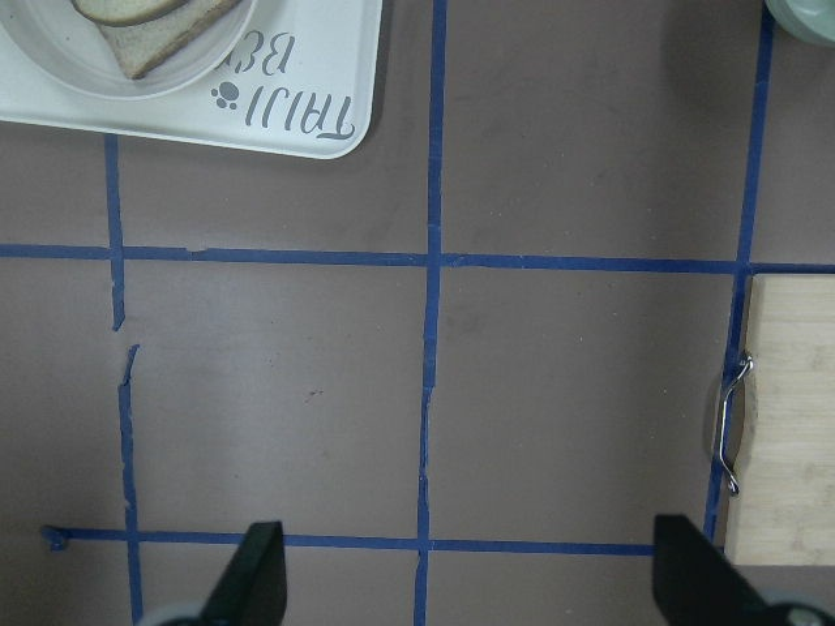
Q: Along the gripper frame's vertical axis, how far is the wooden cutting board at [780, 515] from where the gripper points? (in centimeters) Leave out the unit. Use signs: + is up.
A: -13.9
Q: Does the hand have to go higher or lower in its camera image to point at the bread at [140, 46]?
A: up
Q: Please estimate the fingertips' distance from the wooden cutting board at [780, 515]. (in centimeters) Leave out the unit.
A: 43.7
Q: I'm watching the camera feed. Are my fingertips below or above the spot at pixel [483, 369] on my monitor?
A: below
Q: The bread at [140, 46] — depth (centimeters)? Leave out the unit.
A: 43.6
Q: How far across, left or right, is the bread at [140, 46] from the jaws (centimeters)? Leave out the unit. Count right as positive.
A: -21.5
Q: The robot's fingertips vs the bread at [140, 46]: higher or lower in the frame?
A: lower
